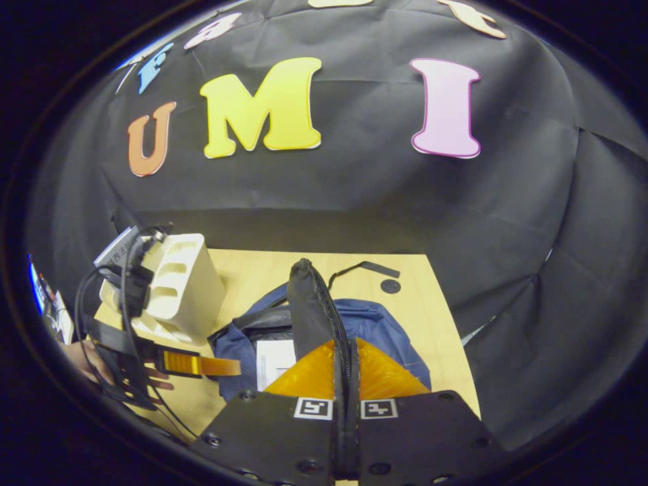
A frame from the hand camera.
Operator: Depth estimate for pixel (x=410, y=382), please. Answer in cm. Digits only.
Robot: 7.7
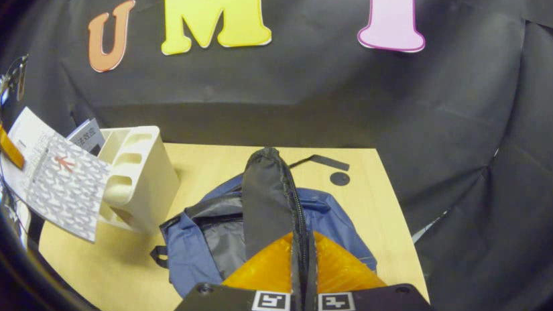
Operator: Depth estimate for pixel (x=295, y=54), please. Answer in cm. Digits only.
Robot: 50.7
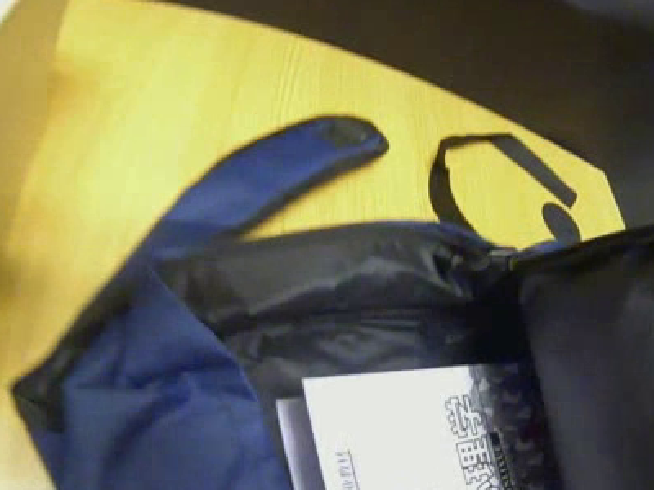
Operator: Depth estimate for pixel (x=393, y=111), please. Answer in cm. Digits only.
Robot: 42.0
